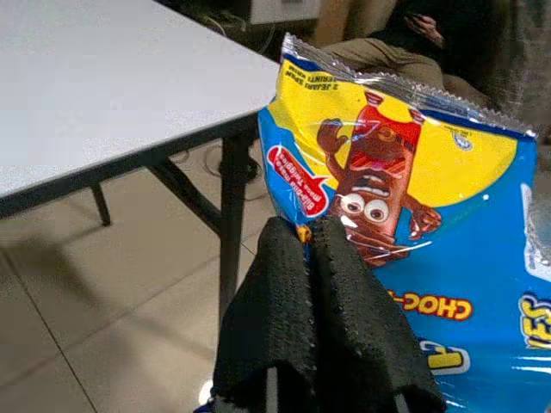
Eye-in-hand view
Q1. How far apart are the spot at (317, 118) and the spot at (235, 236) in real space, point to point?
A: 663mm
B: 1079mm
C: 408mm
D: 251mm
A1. C

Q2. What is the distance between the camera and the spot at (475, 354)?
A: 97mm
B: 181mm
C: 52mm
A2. A

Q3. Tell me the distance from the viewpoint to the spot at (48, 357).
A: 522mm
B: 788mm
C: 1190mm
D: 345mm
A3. B

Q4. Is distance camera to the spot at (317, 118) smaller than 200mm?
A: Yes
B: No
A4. A

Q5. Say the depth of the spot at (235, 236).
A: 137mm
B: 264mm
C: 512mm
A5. C

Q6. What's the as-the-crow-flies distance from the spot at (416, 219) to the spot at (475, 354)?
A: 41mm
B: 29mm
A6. A

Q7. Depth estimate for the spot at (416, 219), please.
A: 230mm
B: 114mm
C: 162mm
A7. B

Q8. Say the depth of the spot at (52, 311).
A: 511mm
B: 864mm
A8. B

